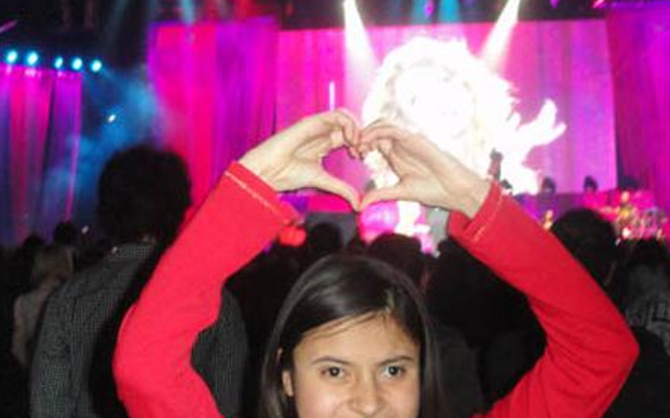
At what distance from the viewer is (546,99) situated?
1254 centimetres

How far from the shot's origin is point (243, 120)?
43.5ft

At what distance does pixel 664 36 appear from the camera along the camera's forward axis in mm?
12494

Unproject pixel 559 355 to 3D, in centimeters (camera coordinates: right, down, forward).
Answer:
(37, 24, 147)

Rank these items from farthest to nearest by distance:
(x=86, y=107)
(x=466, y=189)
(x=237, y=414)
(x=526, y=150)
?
(x=86, y=107) > (x=526, y=150) > (x=237, y=414) > (x=466, y=189)

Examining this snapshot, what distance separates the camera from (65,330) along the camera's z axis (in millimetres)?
2569

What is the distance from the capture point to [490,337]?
358cm

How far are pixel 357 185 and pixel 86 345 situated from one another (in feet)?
32.8

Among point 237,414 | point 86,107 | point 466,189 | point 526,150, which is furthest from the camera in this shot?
point 86,107

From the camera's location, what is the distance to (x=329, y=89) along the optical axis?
43.2ft

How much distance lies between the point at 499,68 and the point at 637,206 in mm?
2763

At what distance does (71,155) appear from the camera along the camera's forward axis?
13901 millimetres

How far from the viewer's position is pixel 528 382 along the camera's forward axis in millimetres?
1549

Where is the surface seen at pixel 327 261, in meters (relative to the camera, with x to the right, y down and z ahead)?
(-0.01, 0.09, 1.55)

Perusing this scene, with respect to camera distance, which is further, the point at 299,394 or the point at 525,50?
the point at 525,50

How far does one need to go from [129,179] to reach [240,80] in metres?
10.8

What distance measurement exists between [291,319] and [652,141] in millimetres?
11905

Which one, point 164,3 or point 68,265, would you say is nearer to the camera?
point 68,265

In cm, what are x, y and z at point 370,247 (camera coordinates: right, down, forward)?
(16, 17, 390)

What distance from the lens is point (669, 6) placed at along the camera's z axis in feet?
40.9

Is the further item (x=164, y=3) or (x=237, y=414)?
(x=164, y=3)

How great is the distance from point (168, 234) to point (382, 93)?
33.8 feet

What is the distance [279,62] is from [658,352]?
11299mm
